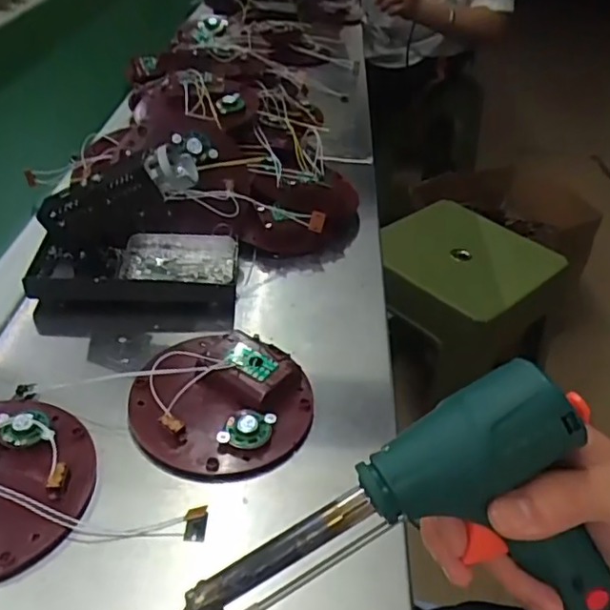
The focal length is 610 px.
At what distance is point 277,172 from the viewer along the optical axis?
2.008 ft

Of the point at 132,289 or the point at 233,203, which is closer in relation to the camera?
the point at 132,289

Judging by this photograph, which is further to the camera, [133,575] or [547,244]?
[547,244]

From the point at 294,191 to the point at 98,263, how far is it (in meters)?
0.196

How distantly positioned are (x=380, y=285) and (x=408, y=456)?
1.041ft

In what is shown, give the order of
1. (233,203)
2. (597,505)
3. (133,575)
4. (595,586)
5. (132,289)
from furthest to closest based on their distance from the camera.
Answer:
(233,203)
(132,289)
(133,575)
(595,586)
(597,505)

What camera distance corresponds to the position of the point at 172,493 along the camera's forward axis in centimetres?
36.8

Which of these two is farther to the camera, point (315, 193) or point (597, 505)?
point (315, 193)

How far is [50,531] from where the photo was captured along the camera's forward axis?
1.104ft

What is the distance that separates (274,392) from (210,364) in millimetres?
48

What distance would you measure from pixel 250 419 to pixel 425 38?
4.920 feet

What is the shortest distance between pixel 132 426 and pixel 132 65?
2.382 ft

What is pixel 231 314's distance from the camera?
0.516 meters

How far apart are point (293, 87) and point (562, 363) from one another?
4.735ft

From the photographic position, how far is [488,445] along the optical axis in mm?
237

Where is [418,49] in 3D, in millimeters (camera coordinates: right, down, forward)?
(319, -716, 1695)

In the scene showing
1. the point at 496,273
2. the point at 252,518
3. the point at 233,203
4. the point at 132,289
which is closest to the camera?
the point at 252,518

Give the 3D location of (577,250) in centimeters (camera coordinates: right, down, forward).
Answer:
(65.3, -13.2, 146.0)

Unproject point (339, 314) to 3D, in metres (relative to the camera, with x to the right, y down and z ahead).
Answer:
(0.030, 0.008, 0.522)

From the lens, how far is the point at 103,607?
0.310 meters

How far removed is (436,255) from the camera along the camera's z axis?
128.5 centimetres

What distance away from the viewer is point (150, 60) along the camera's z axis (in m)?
0.919

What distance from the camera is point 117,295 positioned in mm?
500
